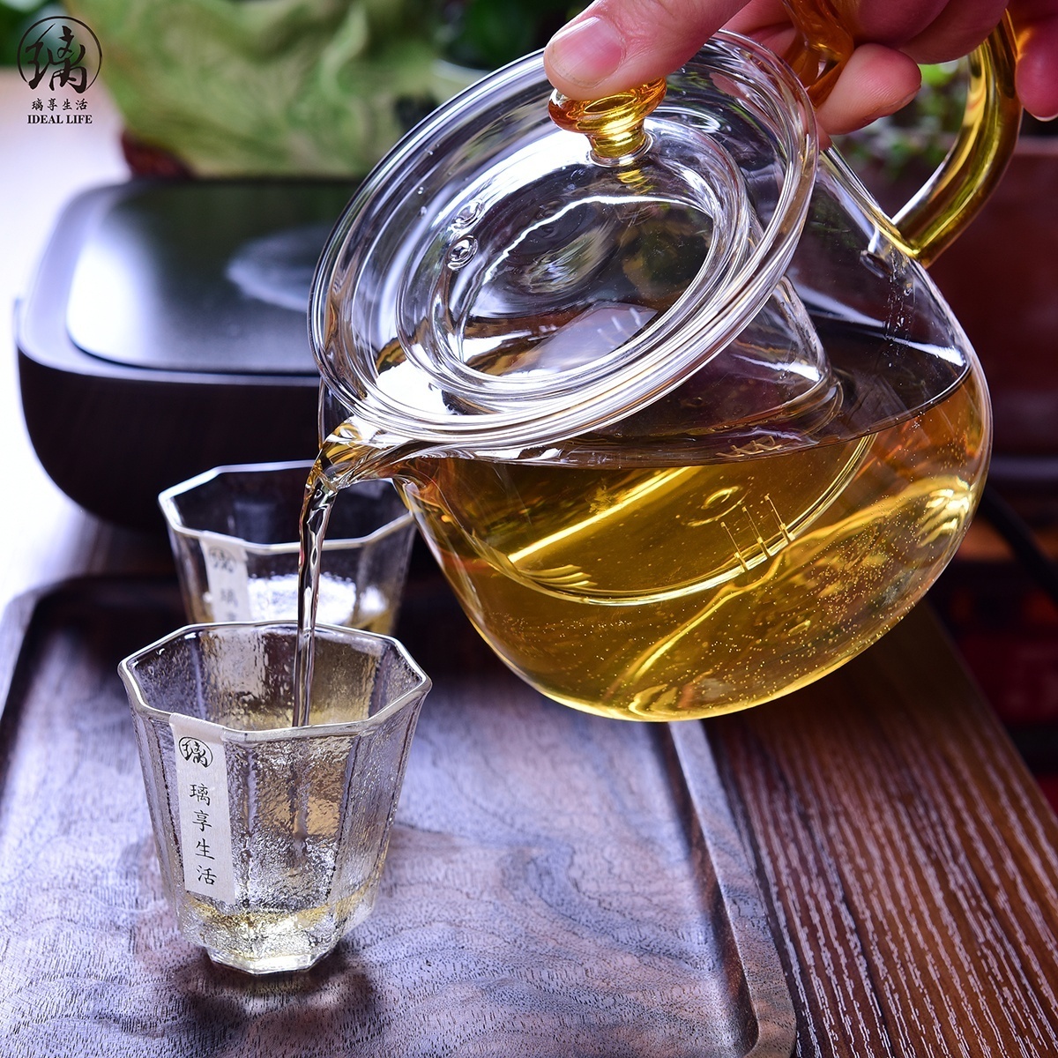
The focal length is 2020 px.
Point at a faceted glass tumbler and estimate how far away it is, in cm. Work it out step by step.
Location: (271, 784)
Endpoints: (268, 972), (274, 625)
Size in pixels = √((274 − 268)² + (972 − 625)²) = 347 px
True size ≈ 6.4 cm
Depth = focal length × true size ÷ size in pixels = 2020 × 6.4 ÷ 347 = 37.3 cm
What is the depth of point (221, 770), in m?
0.356
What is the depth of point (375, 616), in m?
0.451
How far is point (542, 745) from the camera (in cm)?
45.5
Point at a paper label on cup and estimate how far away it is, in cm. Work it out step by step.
Location: (203, 808)
Endpoints: (195, 718), (216, 899)
Size in pixels = √((216 − 195)² + (899 − 718)²) = 182 px
True size ≈ 3.3 cm
Depth = focal length × true size ÷ size in pixels = 2020 × 3.3 ÷ 182 = 36.6 cm
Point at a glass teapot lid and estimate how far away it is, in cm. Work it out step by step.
Location: (577, 257)
Endpoints: (318, 346), (814, 173)
Size in pixels = √((814 − 318)² + (346 − 173)²) = 525 px
True size ≈ 9.1 cm
Depth = focal length × true size ÷ size in pixels = 2020 × 9.1 ÷ 525 = 35.0 cm
